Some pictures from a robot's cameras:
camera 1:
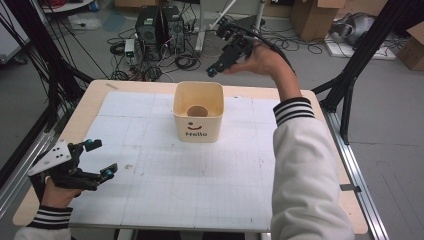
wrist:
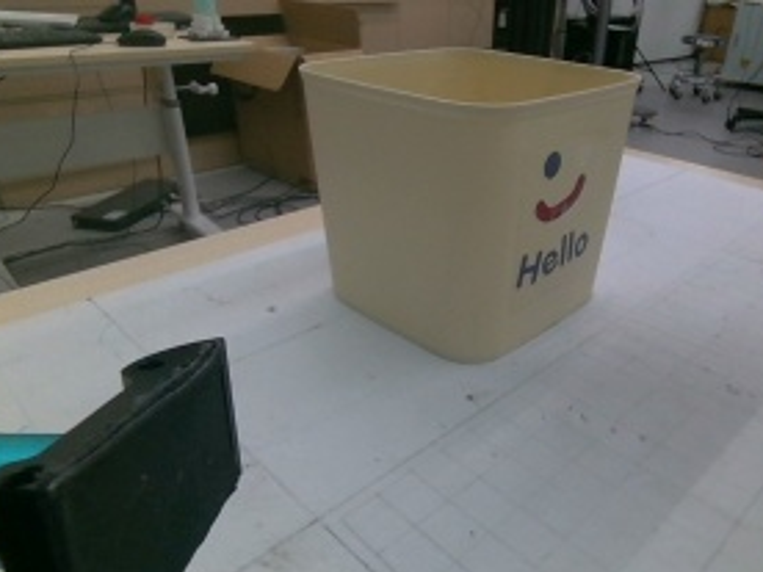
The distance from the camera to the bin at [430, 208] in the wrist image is 31.7 centimetres.
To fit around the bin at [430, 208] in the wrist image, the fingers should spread 18.1 centimetres.
